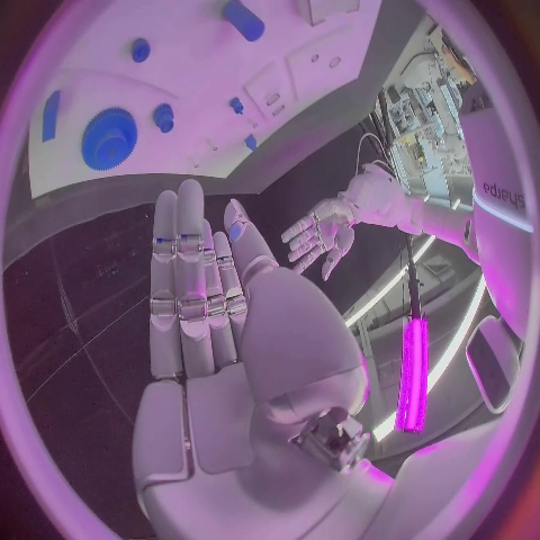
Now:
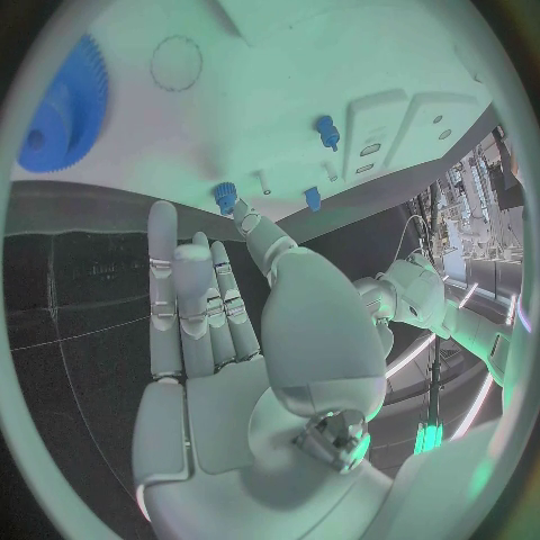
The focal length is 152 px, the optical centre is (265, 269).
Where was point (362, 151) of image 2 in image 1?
[267, 102]
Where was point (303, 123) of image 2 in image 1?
[222, 107]
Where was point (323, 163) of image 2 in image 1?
[248, 119]
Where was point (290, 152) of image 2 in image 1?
[222, 122]
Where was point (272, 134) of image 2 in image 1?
[208, 119]
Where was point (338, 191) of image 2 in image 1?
[272, 131]
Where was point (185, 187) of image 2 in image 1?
[169, 162]
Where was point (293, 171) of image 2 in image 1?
[229, 131]
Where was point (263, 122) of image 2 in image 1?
[201, 116]
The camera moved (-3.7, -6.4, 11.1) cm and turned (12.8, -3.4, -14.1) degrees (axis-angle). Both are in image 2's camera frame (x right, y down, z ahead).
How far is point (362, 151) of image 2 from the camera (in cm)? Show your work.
Match in image 1: (267, 102)
Lens distortion: too large to triangulate
Depth by eye ≈ 12.0 cm
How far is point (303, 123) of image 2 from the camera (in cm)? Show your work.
Match in image 1: (222, 107)
Lens distortion: too large to triangulate
Depth by eye ≈ 9.2 cm
